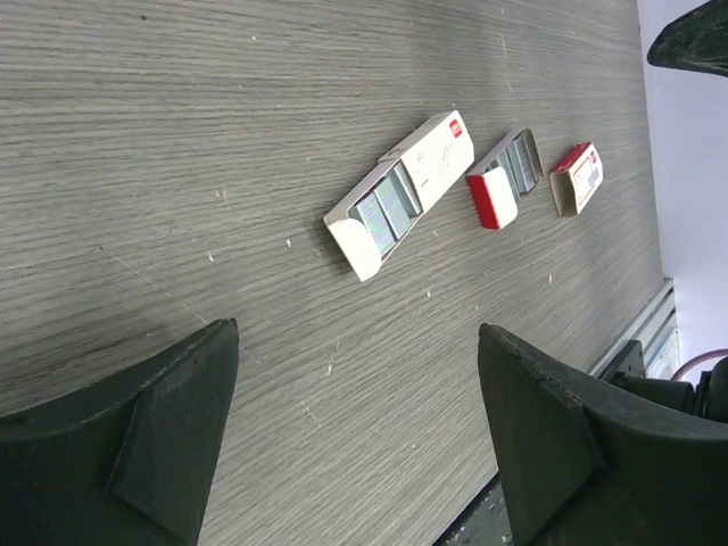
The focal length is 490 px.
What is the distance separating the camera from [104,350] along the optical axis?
0.143 meters

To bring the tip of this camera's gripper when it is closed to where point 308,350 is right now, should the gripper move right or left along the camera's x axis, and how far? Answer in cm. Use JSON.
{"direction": "left", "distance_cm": 2.0}

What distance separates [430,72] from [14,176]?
0.680 ft

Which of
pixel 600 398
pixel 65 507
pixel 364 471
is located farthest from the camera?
pixel 364 471

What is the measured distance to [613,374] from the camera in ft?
1.502

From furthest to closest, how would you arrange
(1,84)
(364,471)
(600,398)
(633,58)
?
(633,58) > (364,471) > (1,84) > (600,398)

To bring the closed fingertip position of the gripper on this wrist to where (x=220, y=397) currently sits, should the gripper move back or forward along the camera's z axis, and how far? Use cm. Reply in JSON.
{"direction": "back", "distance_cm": 1.8}

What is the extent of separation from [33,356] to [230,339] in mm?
51

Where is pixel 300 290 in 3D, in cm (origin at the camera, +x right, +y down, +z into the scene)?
(-2.5, 0.7, 19.8)

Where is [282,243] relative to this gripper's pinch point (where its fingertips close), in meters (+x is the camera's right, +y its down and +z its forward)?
(-0.029, -0.030, 0.042)

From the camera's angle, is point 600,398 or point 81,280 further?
point 81,280

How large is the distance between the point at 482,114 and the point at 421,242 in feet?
0.351

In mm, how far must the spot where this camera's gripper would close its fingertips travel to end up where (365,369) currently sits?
78

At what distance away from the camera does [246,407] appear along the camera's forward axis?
0.177 m

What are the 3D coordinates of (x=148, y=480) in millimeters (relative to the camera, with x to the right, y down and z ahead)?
(-39, 37, 88)

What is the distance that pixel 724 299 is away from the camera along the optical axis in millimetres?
643

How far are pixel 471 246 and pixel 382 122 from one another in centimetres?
9.7

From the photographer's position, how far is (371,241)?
0.205m

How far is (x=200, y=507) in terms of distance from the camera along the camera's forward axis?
11.7 centimetres

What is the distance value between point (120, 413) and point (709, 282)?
757mm

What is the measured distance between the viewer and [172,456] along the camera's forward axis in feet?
0.324

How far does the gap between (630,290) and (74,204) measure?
0.543 m

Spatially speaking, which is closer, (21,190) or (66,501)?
(66,501)

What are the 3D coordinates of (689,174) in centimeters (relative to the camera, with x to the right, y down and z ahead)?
(41.1, -12.4, 61.5)

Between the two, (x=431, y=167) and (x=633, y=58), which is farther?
(x=633, y=58)

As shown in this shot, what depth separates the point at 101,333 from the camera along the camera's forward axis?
14.2cm

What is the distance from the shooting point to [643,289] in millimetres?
567
